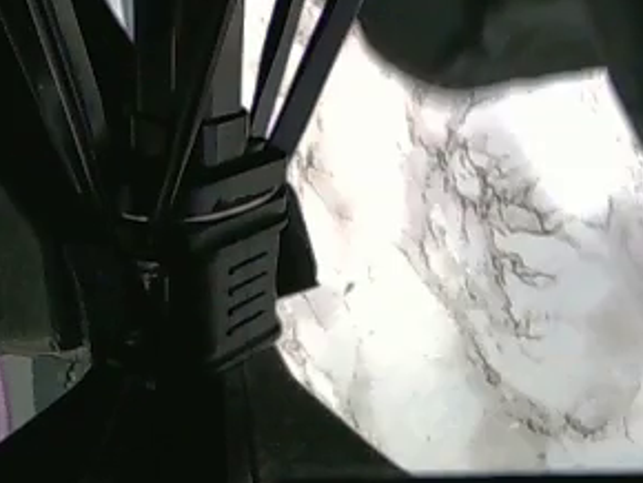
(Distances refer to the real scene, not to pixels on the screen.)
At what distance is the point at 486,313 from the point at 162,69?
394 mm

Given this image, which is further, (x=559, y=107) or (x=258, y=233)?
(x=559, y=107)

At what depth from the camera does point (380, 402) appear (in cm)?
48.6

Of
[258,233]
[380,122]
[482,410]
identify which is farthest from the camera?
[380,122]

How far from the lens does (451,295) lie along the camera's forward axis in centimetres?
48.5

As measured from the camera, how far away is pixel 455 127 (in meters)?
0.52

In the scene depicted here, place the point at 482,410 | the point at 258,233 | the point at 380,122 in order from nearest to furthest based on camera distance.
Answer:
the point at 258,233 → the point at 482,410 → the point at 380,122

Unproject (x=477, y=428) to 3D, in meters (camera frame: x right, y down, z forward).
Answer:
(0.078, 0.094, 0.453)

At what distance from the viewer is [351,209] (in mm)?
537

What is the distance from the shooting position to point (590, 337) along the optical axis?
439 mm

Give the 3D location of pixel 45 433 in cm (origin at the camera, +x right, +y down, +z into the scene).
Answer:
(-2.8, 2.0, 8.7)

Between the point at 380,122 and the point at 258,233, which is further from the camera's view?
the point at 380,122

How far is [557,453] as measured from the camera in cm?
42.9

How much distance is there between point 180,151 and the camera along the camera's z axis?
0.10 m

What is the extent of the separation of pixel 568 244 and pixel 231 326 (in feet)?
1.24

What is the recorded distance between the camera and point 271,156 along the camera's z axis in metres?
0.10

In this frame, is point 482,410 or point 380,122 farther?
point 380,122

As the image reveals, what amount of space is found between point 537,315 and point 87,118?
0.38m

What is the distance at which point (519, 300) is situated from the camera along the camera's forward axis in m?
0.46

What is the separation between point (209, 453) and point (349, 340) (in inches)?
16.68

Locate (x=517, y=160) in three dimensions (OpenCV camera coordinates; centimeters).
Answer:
(10.7, -4.5, 49.0)

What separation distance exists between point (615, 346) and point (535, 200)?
8.9 centimetres

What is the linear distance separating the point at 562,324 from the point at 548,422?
49 mm
